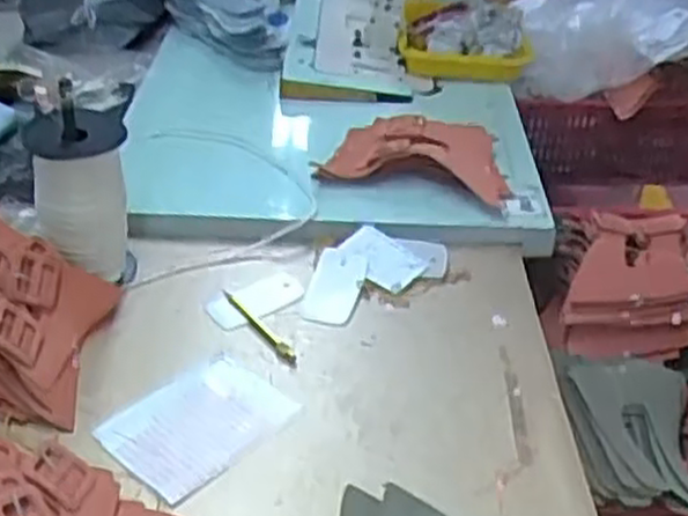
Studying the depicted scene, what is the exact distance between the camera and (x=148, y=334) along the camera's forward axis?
886mm

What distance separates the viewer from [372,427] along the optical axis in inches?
31.25

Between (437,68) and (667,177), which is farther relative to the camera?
(667,177)

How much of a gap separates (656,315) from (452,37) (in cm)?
50.7

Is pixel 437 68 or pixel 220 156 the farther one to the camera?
pixel 437 68

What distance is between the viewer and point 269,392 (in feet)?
2.651

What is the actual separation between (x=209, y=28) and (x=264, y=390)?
2.413 feet

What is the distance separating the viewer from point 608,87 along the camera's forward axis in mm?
1728

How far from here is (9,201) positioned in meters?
1.031

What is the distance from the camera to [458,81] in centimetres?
129.3

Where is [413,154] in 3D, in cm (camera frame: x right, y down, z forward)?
(8.0, -11.9, 105.9)

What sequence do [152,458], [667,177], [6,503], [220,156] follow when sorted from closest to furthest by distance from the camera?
[6,503]
[152,458]
[220,156]
[667,177]

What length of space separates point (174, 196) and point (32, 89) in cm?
37.3

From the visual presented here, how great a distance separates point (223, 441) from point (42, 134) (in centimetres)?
34.6

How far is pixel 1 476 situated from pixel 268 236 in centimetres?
42.5

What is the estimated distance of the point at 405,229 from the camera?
1.009m

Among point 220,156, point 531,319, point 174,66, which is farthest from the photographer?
point 174,66

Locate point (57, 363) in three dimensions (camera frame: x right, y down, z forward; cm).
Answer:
(-25.5, 9.4, 80.7)

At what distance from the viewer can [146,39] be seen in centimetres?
146.3

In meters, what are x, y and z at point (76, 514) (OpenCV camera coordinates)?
(-0.197, 0.189, 0.669)

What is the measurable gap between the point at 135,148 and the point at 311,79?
0.264 m

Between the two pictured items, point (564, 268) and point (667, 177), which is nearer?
point (564, 268)

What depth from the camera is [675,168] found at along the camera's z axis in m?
1.870
